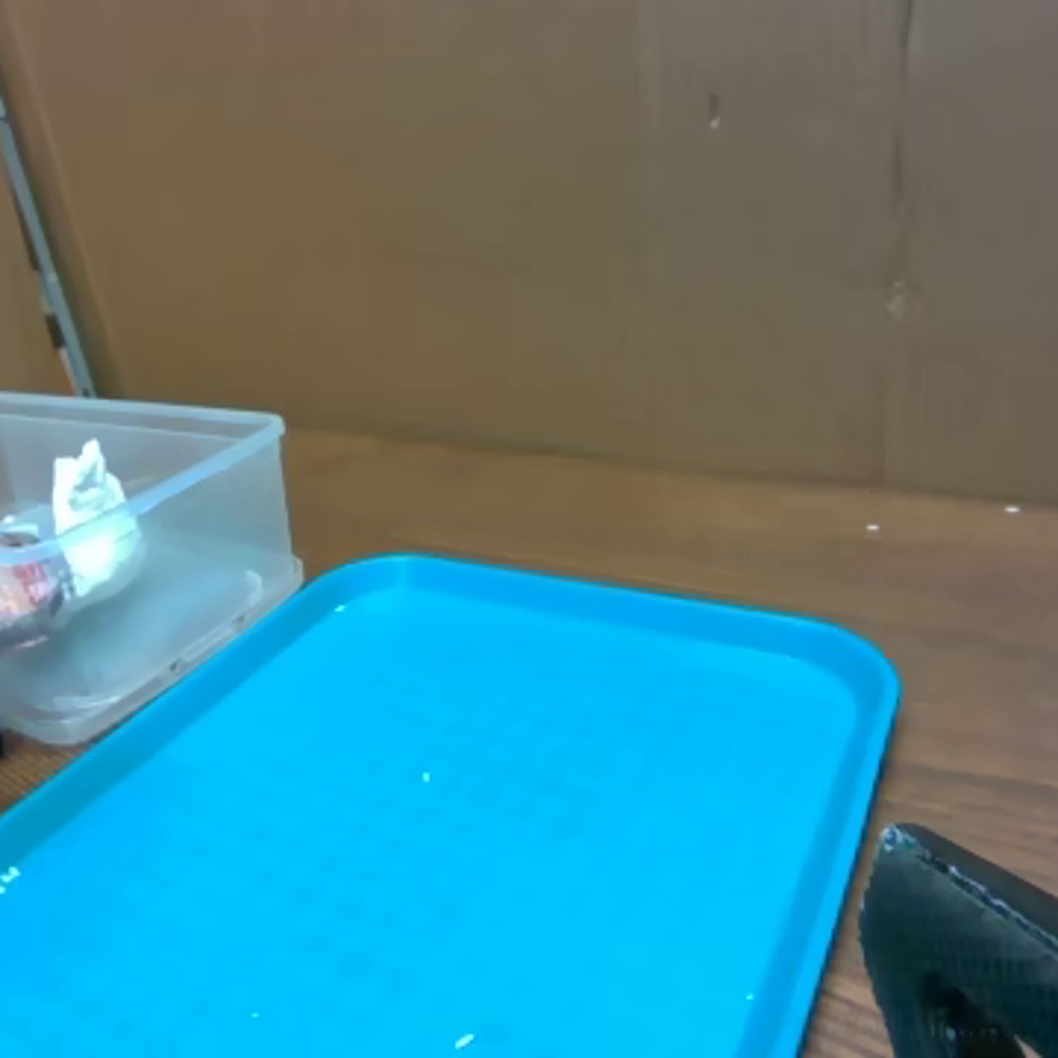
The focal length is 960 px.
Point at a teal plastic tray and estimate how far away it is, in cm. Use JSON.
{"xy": [468, 827], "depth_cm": 36.6}
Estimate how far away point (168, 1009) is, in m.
0.309
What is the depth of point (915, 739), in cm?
37.9
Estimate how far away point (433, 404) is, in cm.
76.7
